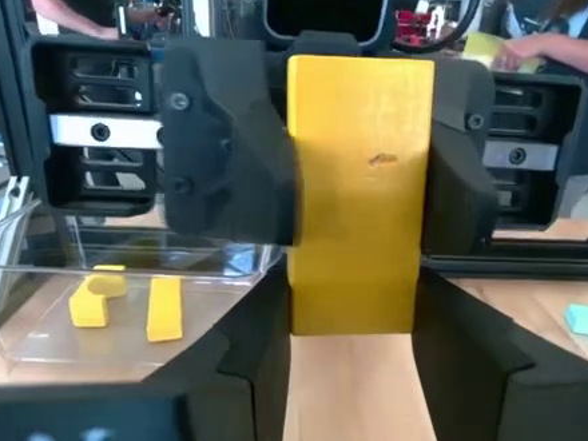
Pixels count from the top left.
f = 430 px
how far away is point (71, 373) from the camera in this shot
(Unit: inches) 14.1
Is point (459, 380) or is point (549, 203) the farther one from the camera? point (549, 203)
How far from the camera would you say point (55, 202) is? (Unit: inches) 5.7
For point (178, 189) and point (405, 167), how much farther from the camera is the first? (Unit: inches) 1.5
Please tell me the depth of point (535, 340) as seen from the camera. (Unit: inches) 2.6
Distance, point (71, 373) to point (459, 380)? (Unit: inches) 14.4
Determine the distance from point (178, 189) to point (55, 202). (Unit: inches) 1.9
